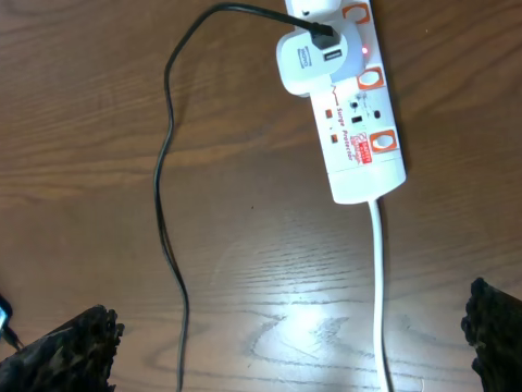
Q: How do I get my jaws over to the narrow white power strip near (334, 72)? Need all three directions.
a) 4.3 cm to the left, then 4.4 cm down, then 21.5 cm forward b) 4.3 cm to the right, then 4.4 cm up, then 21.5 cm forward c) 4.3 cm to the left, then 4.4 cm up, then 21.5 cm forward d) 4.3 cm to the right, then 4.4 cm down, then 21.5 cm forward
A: b) 4.3 cm to the right, then 4.4 cm up, then 21.5 cm forward
